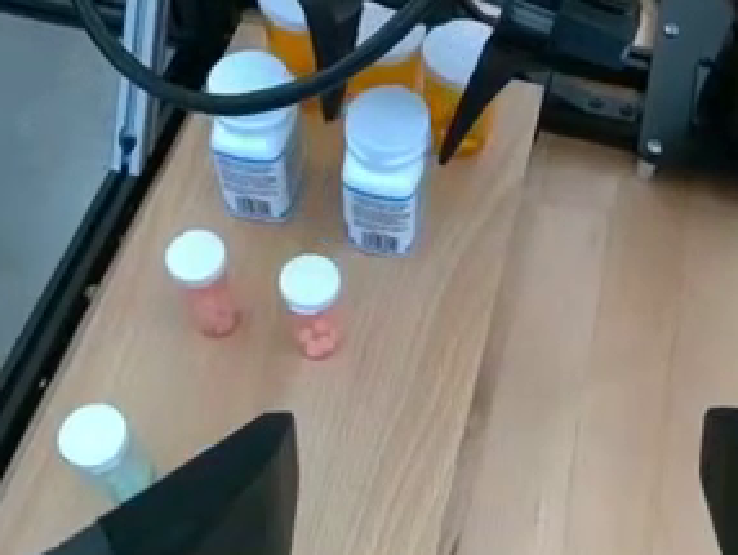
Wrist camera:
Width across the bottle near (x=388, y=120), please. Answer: 36mm
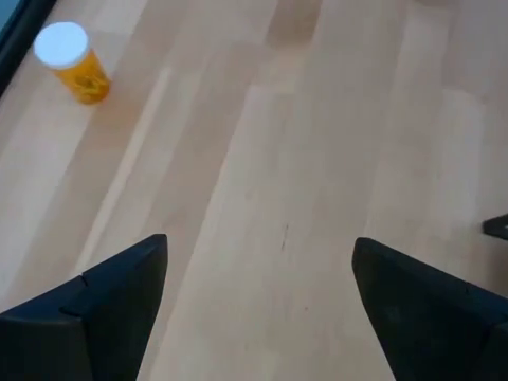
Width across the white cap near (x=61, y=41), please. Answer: 46mm
